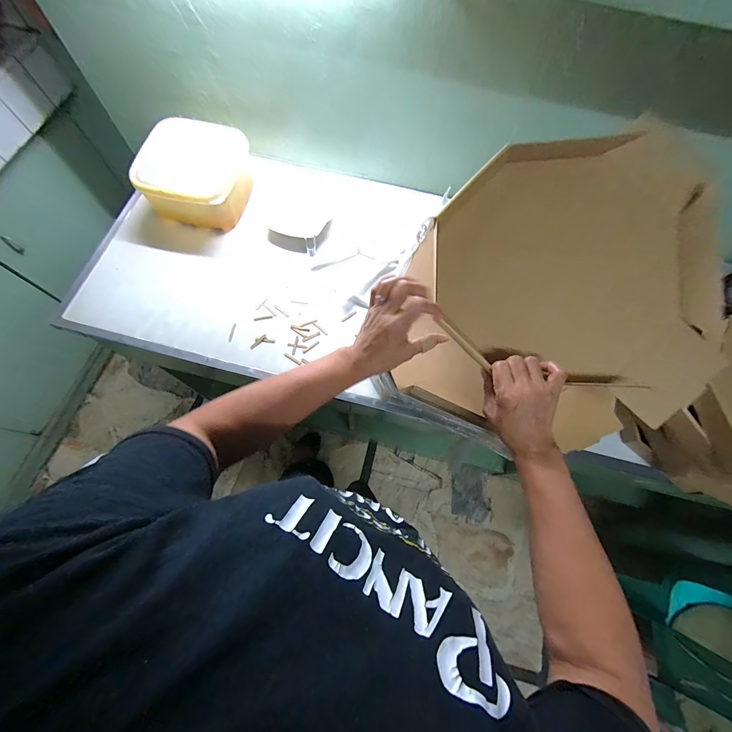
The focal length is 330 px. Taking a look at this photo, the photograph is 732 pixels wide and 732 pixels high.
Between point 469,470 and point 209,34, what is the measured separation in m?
1.388

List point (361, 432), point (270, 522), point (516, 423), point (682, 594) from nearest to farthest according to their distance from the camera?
point (270, 522) < point (516, 423) < point (682, 594) < point (361, 432)

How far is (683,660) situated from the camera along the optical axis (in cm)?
72.9

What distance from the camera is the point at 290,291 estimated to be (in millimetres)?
729

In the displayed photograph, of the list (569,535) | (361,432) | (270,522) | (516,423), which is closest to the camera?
(270,522)

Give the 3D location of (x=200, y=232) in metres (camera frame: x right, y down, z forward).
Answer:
(-0.381, -0.307, 0.766)

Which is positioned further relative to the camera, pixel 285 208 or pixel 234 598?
pixel 285 208

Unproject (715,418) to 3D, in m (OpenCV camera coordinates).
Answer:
(0.498, 0.075, 0.473)

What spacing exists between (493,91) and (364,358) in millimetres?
621

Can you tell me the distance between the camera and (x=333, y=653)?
173mm

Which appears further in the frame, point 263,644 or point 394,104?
point 394,104

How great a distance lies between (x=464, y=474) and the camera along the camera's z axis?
1.255 metres

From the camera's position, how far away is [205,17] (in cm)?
61.7

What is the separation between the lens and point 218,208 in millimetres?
750

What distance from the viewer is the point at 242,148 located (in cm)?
77.6

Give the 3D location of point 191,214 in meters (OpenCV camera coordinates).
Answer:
(-0.388, -0.337, 0.736)

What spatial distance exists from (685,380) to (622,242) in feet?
0.645

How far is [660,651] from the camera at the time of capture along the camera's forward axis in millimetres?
781

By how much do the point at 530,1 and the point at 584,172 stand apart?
34.6 cm

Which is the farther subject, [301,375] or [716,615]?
[716,615]

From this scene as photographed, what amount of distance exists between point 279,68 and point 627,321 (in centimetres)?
79.3

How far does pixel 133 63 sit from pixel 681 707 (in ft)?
6.032

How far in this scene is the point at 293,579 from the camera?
19.7 centimetres
